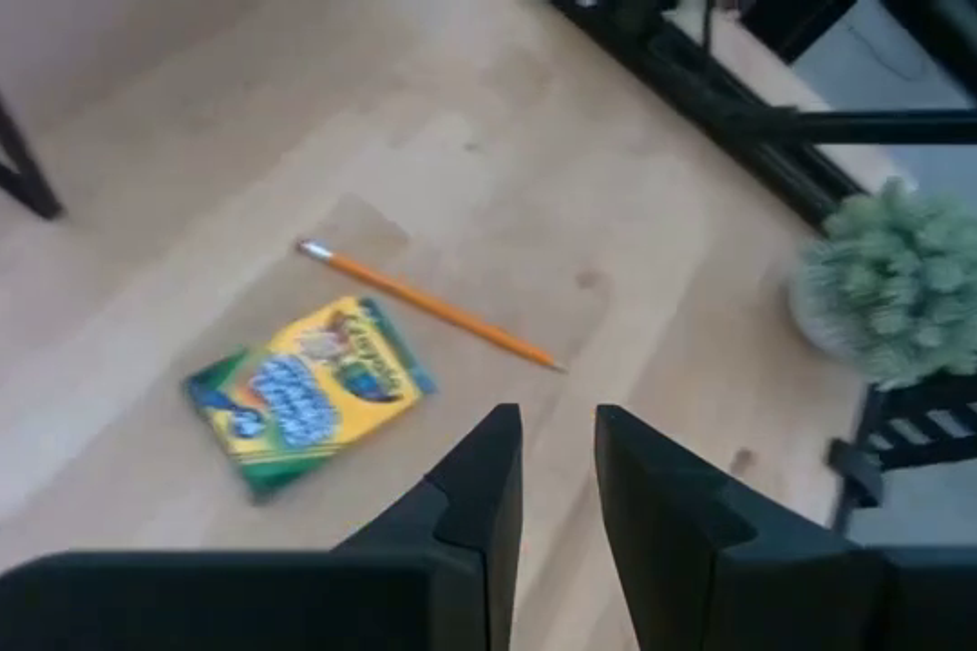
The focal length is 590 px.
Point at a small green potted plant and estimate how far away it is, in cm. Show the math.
Pixel: (907, 283)
Opposite edges: (875, 384), (935, 200)
Apparent size = sqrt((935 - 875)^2 + (384 - 200)^2) = 194 px
Physical size: about 13.6 cm
Depth = focal length * physical size / apparent size = 590 * 13.6 / 194 = 41.4 cm
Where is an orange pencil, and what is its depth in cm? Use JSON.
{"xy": [424, 301], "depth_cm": 37.4}
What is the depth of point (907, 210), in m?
0.408
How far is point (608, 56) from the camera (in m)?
0.530
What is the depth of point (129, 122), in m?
0.348
